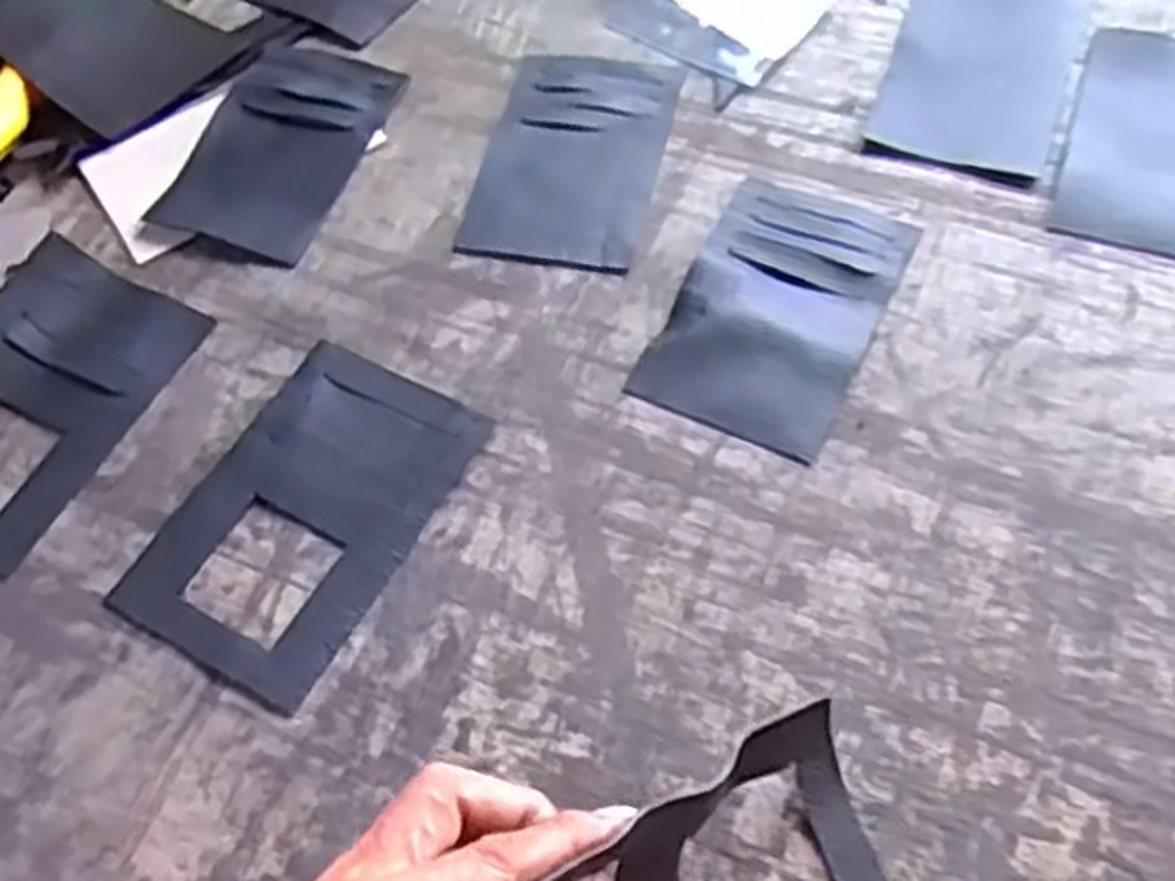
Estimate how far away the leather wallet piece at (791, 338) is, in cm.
46.7
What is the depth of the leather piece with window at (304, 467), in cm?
43.4
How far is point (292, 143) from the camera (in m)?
0.54
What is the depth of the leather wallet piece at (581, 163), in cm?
51.9
